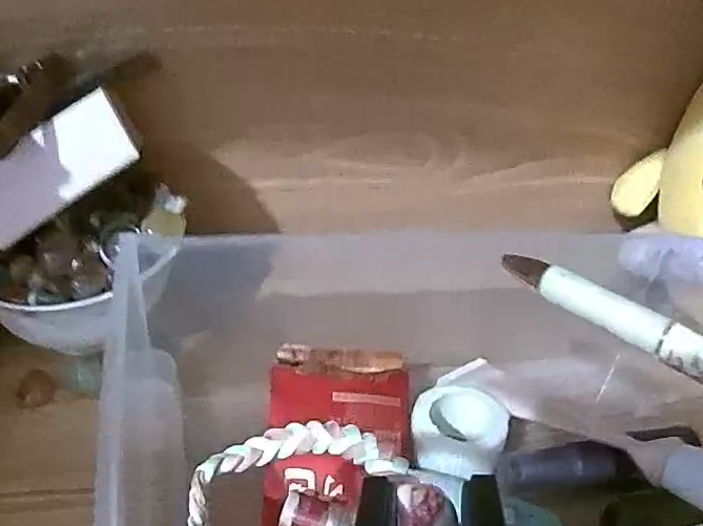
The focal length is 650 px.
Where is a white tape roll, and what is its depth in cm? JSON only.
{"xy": [459, 430], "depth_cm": 25.3}
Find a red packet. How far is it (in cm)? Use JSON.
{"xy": [313, 382], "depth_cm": 24.7}
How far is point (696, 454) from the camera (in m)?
0.222
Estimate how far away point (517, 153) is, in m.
0.384
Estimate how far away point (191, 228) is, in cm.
33.6
